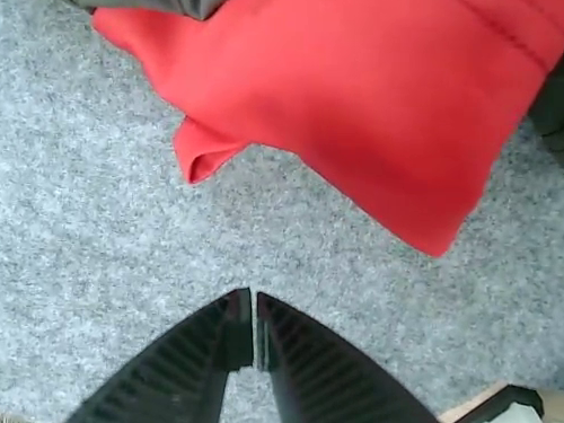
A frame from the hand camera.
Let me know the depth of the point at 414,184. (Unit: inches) 5.0 in from the camera.
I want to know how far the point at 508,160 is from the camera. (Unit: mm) About 196 mm from the camera.
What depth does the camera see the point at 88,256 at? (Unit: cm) 22.0 cm.
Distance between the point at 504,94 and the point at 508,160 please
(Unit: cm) ~9.8 cm
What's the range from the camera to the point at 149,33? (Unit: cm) I'd say 16.2 cm.
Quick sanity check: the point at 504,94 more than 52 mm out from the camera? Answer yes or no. Yes.
